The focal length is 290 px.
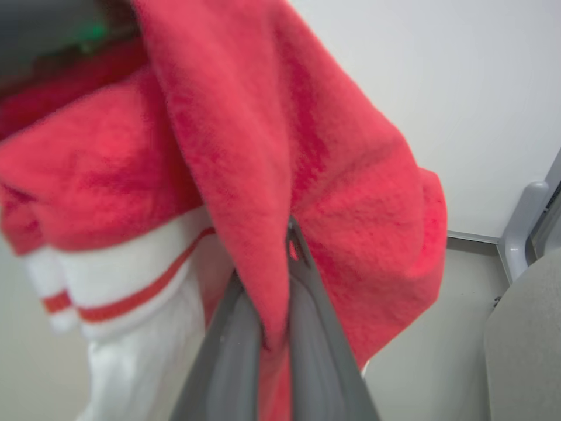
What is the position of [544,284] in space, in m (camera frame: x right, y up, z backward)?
(0.320, -0.090, -0.337)

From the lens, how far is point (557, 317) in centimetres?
29.3

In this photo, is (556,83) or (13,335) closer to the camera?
(556,83)

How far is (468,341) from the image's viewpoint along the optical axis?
56.5cm

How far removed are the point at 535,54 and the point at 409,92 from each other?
193 mm

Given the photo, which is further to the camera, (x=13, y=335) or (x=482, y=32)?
(x=13, y=335)

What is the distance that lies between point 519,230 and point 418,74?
16.59 inches

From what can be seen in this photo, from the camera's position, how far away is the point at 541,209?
0.586 m

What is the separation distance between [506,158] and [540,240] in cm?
22.7

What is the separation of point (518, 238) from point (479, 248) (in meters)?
0.114

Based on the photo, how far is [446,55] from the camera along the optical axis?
0.480 m

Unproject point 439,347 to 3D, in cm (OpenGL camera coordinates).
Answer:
(31.5, -27.1, -56.3)

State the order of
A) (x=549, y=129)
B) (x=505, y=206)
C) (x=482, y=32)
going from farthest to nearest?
(x=505, y=206)
(x=549, y=129)
(x=482, y=32)

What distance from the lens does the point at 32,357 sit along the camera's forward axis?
0.609 metres

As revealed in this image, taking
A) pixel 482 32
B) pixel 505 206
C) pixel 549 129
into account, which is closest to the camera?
pixel 482 32

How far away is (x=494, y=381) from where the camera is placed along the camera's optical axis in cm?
37.8

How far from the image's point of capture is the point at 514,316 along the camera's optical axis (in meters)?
0.373

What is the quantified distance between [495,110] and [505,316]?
0.354 m

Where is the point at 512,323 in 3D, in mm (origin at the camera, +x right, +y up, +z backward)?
(308, -150, -370)

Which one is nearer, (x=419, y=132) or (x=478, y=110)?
(x=478, y=110)

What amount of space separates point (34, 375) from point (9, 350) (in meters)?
0.118

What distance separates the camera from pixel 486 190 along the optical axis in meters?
0.602

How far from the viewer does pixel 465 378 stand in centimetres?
51.3
